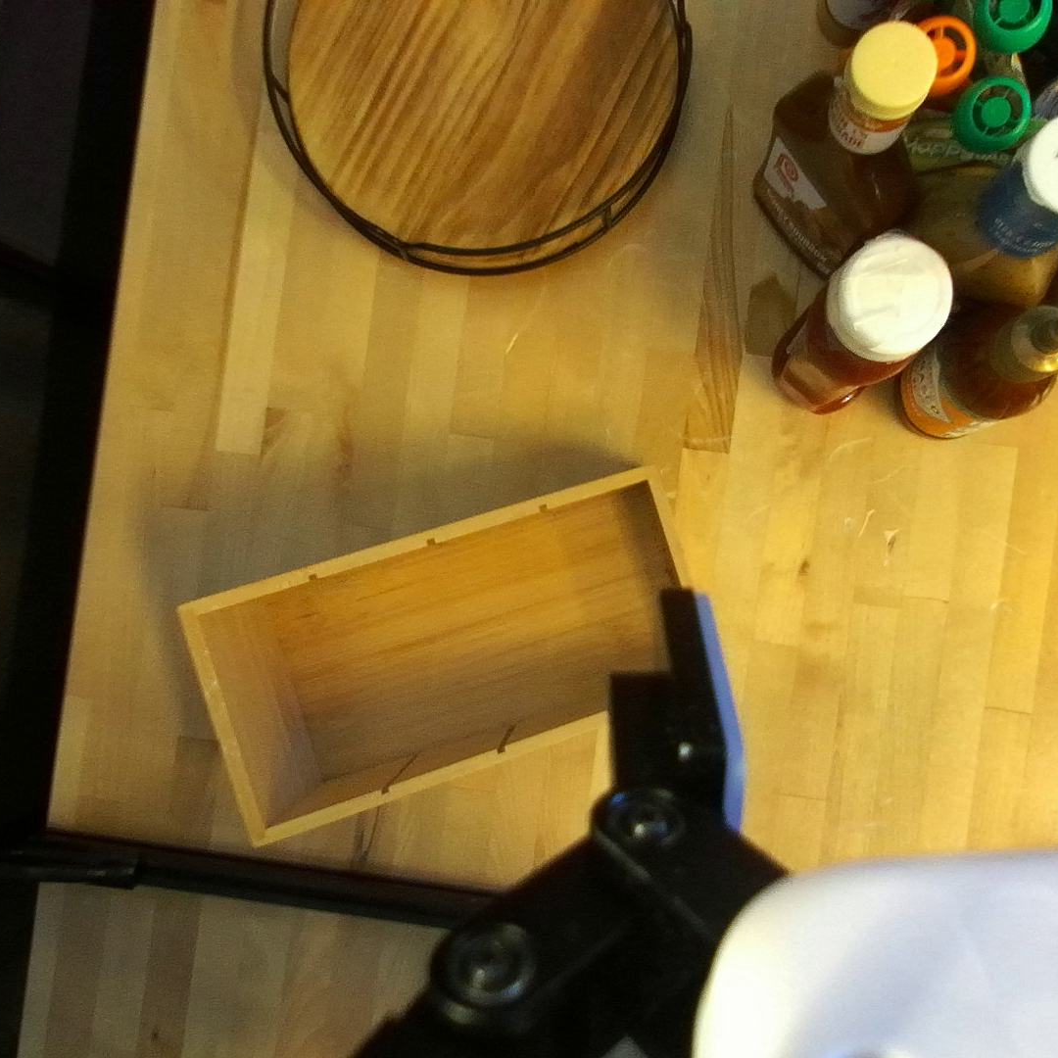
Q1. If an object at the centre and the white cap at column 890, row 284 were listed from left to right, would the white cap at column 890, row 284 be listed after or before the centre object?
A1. after

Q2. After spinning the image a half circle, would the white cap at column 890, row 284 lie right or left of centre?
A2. left

